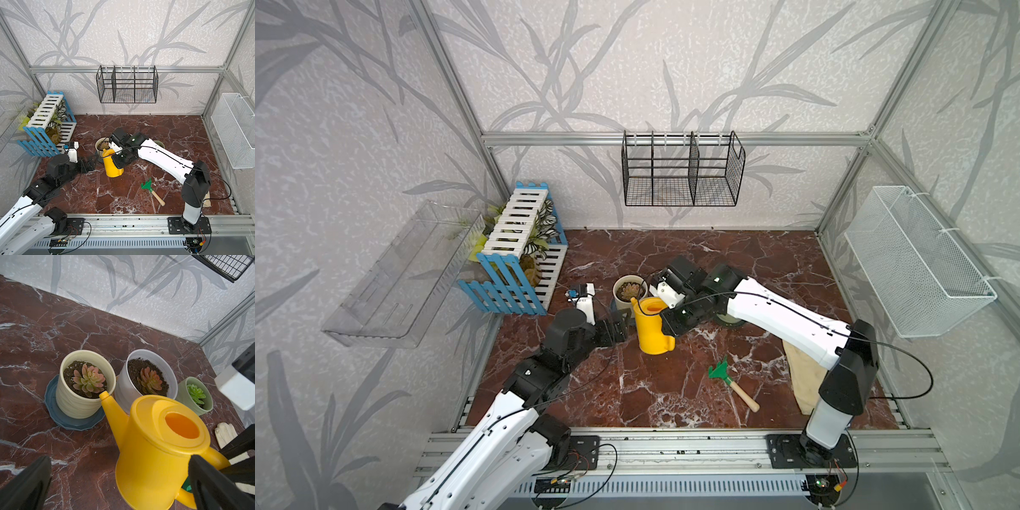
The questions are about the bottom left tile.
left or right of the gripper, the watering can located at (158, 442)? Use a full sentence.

To center on the watering can located at (158, 442), the arm must translate right.

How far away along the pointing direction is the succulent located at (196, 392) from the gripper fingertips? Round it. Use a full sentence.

The along-axis distance from the fingertips to the succulent located at (196, 392) works out to 28cm.

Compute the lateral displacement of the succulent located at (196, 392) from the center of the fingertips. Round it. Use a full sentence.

Centering the tool tip on the succulent located at (196, 392) calls for a sideways translation of 22cm right.

